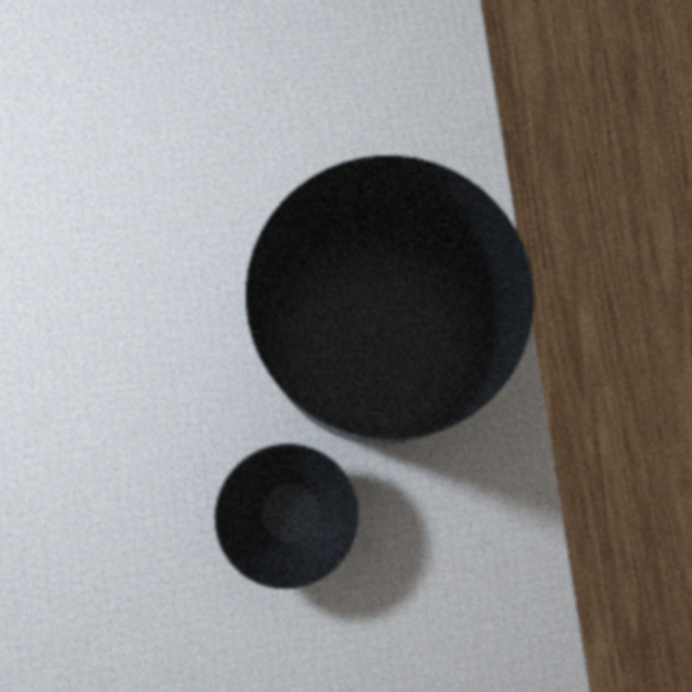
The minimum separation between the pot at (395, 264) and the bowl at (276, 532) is 2.1 cm.
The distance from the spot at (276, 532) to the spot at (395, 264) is 30.8 cm.
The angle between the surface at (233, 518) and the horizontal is 55 deg.
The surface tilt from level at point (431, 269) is 0 deg.
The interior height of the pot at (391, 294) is 19.0 cm.
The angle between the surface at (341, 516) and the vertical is 35 deg.
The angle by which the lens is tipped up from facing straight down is 8 deg.
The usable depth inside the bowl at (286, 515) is 5.5 cm.
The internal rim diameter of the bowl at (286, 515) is 13.4 cm.
